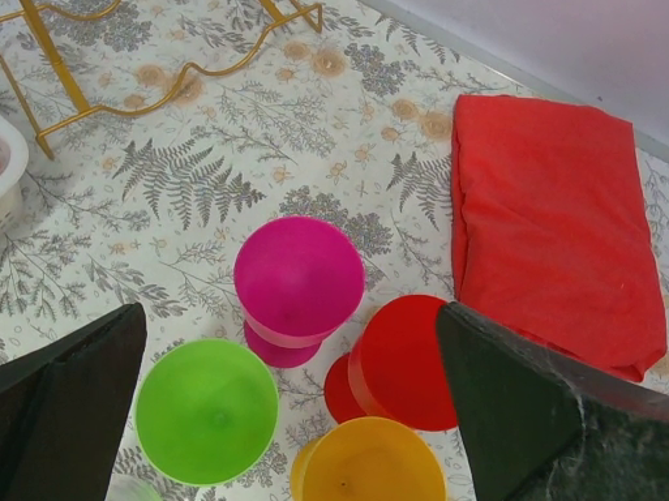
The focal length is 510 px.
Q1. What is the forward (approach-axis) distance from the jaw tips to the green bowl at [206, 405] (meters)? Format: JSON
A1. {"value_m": 0.060}

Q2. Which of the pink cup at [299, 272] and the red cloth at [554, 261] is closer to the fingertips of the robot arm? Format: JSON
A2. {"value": "pink cup"}

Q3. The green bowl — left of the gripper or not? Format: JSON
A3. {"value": true}

